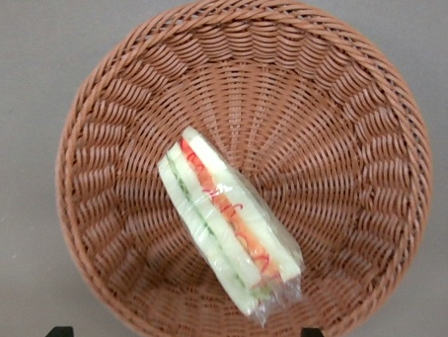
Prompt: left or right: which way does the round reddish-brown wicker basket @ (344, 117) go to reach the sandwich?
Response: Left.

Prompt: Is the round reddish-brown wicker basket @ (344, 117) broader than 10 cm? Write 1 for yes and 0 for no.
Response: 1

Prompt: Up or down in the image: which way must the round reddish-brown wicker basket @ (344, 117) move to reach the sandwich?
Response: Down.

